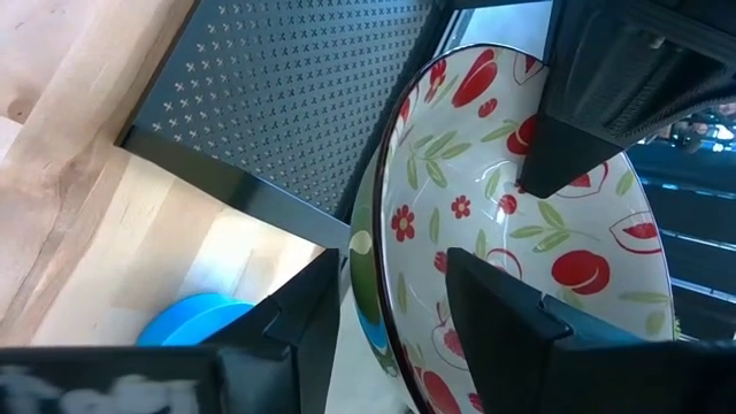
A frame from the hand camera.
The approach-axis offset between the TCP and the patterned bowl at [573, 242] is 34 millimetres.
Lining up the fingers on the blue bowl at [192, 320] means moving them 136 millimetres to the left and 116 millimetres down.
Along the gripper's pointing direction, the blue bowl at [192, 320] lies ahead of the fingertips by 126 millimetres.
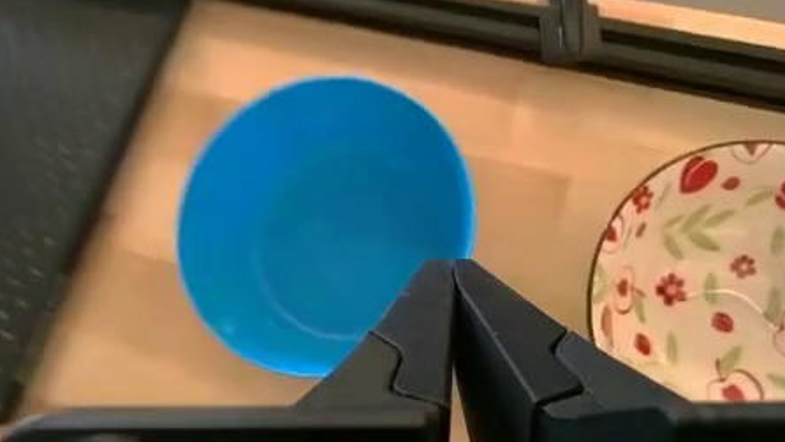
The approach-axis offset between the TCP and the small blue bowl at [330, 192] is 147 millimetres.
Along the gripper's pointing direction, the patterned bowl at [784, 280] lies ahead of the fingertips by 107 millimetres.
